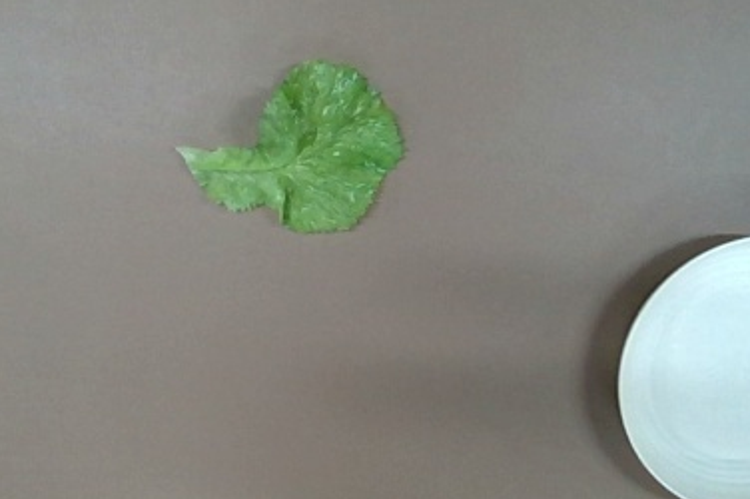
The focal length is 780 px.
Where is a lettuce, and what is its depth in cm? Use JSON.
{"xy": [326, 150], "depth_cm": 59.8}
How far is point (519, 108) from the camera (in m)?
0.600
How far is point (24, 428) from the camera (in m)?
0.642
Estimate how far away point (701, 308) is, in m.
0.603
